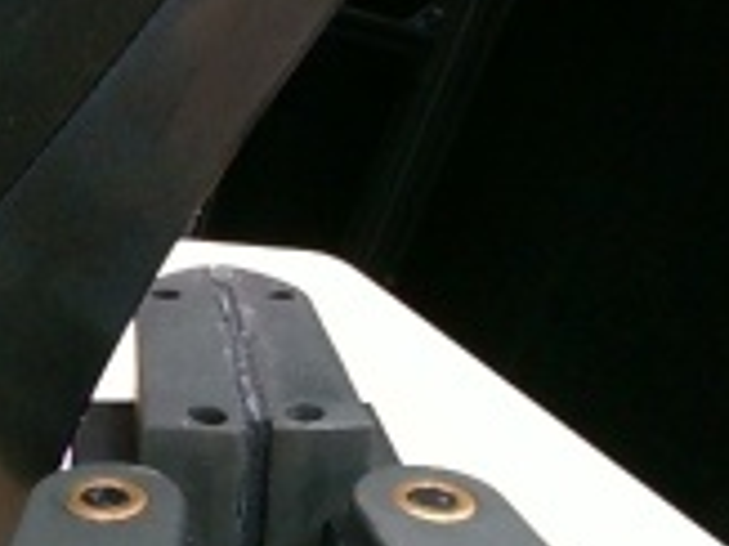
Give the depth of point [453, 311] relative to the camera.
1.44 meters
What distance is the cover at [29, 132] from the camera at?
0.08 meters
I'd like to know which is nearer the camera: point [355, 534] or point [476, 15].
point [355, 534]
